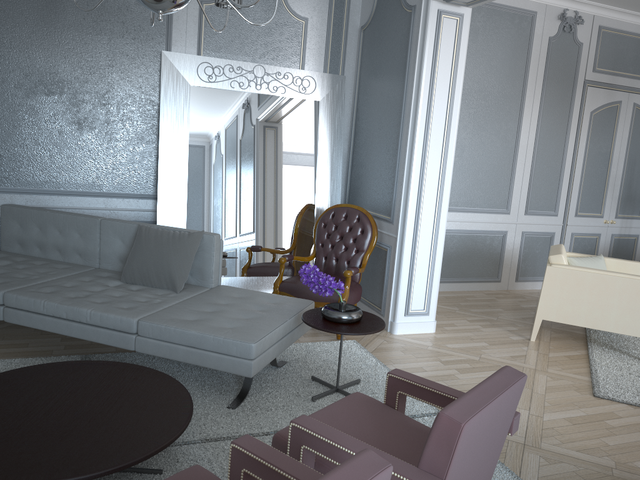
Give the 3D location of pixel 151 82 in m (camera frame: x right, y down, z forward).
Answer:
(-1.19, -1.04, 3.90)

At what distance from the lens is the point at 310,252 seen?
171 inches

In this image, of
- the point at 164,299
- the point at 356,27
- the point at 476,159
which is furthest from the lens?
the point at 476,159

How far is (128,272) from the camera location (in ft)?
10.2

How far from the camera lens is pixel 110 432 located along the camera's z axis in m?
1.82

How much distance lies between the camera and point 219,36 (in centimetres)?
402

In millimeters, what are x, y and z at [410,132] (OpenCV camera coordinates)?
(592, -639, 3633)

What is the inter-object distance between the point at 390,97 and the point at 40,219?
2462 mm

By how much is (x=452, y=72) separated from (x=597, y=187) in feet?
9.32

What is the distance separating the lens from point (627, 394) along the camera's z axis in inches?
121

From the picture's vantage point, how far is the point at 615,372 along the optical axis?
3379 mm

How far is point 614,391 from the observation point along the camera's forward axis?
10.1ft

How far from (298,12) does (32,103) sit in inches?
78.3

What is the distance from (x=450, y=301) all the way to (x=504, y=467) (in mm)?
2611

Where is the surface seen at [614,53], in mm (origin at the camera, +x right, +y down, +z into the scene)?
(2857, -1718, 5383)

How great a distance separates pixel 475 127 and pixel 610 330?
2102 millimetres

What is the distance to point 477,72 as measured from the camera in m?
4.87

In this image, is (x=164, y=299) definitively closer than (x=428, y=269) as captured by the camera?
Yes

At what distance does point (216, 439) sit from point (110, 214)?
2224 mm

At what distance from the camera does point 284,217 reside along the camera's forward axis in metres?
4.25

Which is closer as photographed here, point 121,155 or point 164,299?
point 164,299

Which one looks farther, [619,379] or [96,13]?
[96,13]

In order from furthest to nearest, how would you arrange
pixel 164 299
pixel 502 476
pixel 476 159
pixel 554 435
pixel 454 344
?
pixel 476 159 → pixel 454 344 → pixel 164 299 → pixel 554 435 → pixel 502 476
